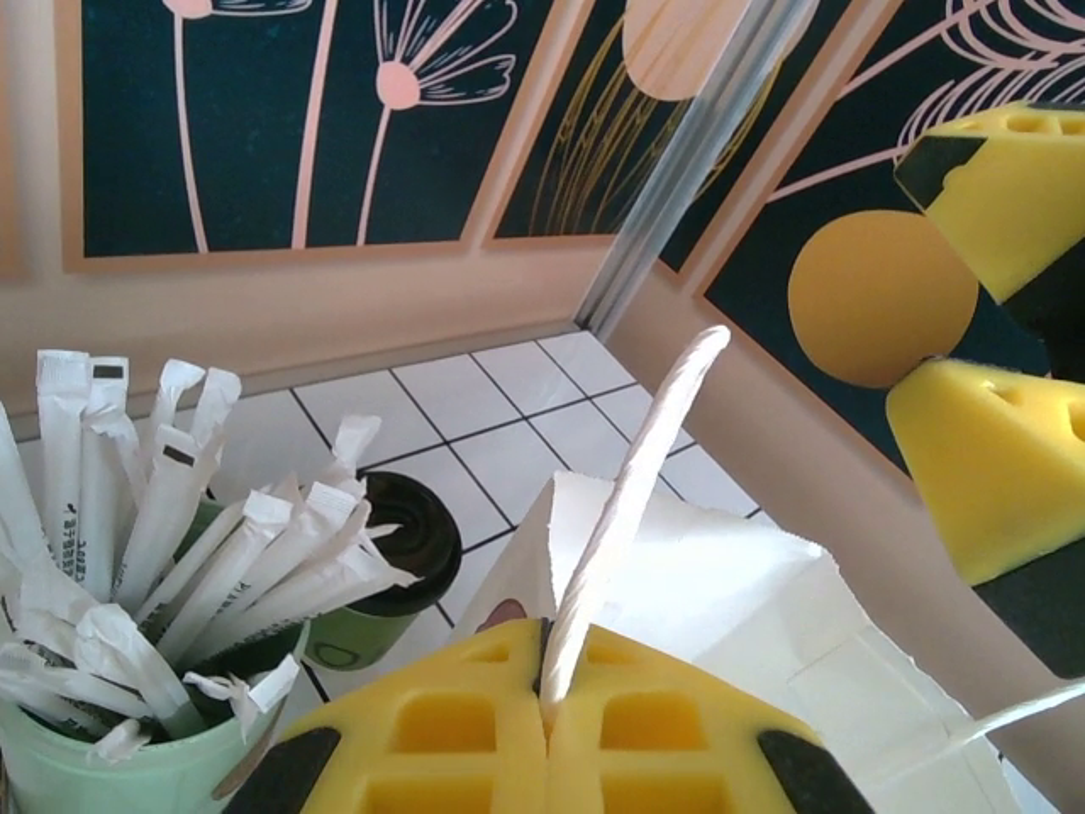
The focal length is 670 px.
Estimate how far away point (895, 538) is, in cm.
69.5
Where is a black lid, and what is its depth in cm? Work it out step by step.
Pixel: (424, 546)
Edges: (403, 615), (413, 480)
Span in the image = √((413 - 403)² + (615 - 480)²) = 135 px
Real span ≈ 7.7 cm
Depth = focal length · real span / span in the image = 670 · 7.7 / 135 = 38.2 cm
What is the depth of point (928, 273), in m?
0.633
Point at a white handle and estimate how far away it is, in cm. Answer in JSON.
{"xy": [619, 521], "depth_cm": 7.8}
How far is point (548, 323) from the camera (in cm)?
82.1
